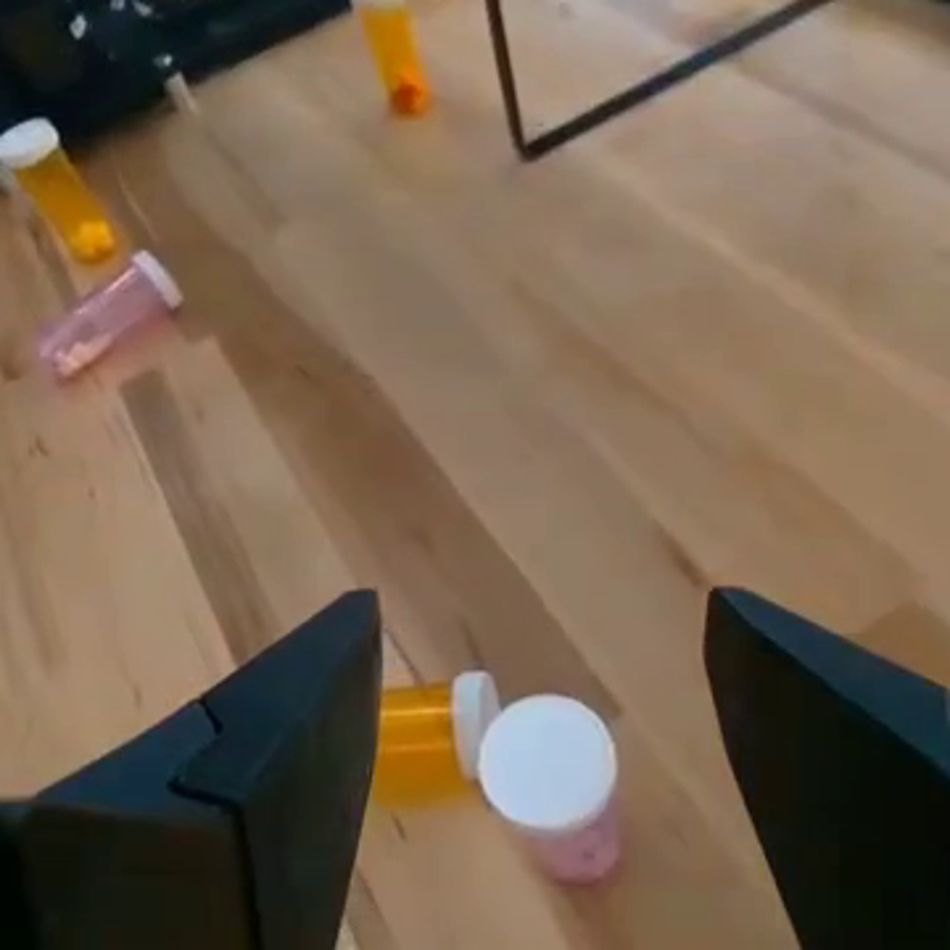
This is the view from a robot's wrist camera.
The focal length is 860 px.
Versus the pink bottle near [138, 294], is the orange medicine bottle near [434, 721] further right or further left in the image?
Right.
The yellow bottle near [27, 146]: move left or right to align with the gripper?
Right.
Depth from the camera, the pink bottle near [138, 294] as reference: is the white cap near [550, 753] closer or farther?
Closer.
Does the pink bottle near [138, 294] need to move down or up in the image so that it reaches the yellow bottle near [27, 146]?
Up.
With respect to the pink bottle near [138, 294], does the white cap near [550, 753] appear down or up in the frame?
Down.
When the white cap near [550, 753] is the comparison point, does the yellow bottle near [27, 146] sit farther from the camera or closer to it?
Farther.
